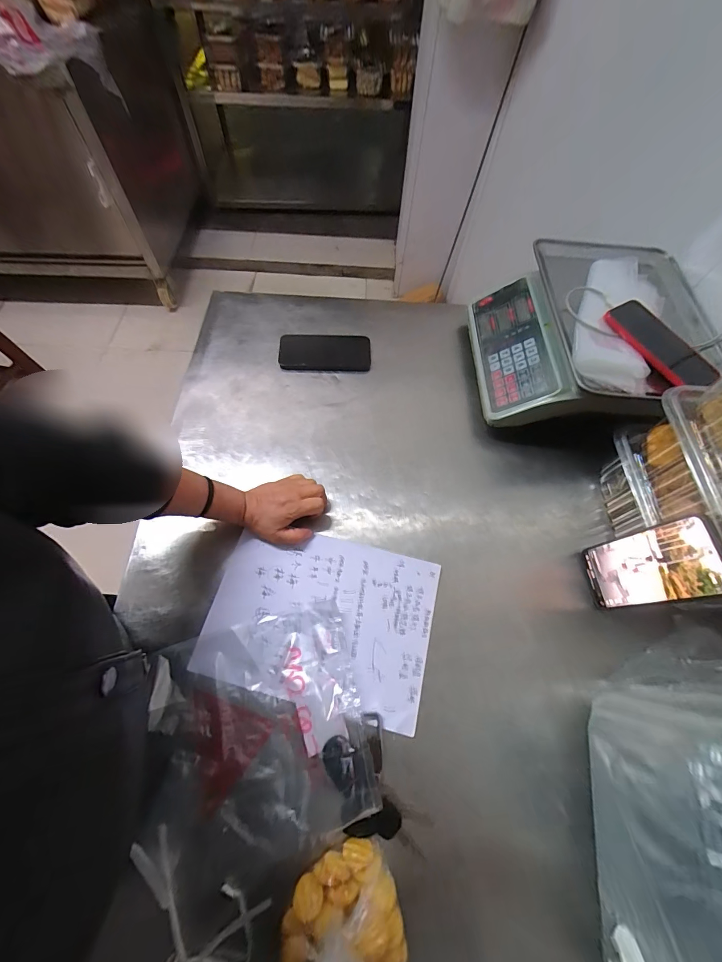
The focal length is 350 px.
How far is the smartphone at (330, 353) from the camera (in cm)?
62.9
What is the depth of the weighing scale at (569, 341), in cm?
57.9
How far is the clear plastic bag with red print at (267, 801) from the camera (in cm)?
37.8
